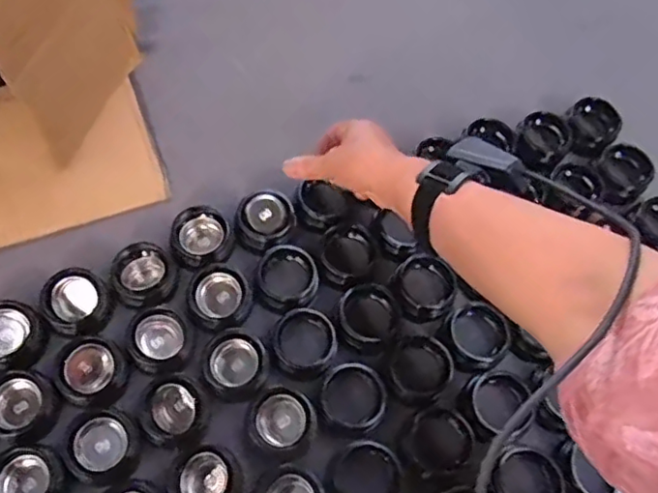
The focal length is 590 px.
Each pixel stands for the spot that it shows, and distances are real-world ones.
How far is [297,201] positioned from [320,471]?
0.279m

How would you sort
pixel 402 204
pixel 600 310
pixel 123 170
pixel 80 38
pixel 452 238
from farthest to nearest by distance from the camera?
pixel 123 170
pixel 80 38
pixel 402 204
pixel 452 238
pixel 600 310

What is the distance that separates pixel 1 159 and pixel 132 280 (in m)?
0.206

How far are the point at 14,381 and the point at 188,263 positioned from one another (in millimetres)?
200

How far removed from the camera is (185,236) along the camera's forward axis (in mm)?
620

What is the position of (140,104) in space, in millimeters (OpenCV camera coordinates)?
(-228, -172, 702)

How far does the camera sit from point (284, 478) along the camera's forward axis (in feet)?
1.733

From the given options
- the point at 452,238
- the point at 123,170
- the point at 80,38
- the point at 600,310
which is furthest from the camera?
the point at 123,170

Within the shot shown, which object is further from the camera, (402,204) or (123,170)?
(123,170)

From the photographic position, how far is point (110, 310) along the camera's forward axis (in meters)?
0.594

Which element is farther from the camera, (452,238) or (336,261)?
(336,261)

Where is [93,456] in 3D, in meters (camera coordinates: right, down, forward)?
(-0.216, 0.193, 0.528)

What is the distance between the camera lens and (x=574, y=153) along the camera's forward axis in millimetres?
739

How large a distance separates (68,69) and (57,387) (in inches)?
12.48

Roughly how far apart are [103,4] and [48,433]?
45.1 cm

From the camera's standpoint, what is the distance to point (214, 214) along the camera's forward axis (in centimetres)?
63.6

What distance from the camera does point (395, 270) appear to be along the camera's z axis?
2.117 feet

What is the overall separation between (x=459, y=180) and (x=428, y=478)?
278 millimetres

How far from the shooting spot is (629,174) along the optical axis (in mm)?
723

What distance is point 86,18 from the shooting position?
60.4 cm

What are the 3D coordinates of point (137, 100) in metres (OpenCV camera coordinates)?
(-0.232, -0.178, 0.703)

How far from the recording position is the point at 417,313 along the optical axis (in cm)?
62.4
